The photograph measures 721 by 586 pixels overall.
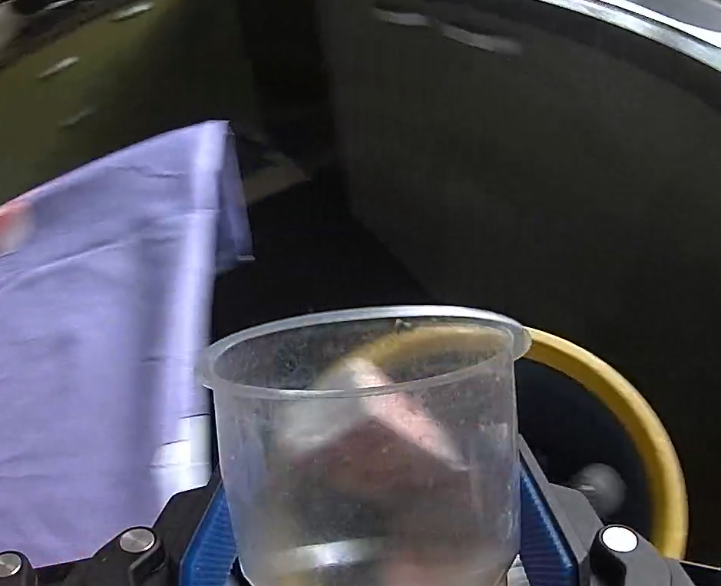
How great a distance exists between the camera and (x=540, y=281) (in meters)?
0.69

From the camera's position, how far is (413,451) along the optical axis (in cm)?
7.1

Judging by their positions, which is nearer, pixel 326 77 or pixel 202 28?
pixel 326 77

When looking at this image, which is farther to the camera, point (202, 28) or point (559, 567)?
point (202, 28)

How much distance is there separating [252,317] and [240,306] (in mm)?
59

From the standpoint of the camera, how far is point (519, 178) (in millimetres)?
618

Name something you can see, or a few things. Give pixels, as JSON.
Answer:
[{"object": "clear plastic cup", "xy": [367, 508]}]

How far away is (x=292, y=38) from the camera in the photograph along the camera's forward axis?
105.0 centimetres

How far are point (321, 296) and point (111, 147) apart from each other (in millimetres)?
1126

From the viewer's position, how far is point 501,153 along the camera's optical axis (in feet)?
2.05

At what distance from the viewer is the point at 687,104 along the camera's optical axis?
332mm

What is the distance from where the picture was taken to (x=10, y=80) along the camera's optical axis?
1.22m

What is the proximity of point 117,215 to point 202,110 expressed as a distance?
1.58 metres

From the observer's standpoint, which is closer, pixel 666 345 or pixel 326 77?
pixel 666 345

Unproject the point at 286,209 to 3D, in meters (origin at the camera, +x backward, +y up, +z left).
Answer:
(-1.472, 0.266, 0.235)

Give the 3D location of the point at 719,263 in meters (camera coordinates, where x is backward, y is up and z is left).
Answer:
(-0.372, 0.038, -0.356)

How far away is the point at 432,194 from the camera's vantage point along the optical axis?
2.833ft

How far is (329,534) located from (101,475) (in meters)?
0.18
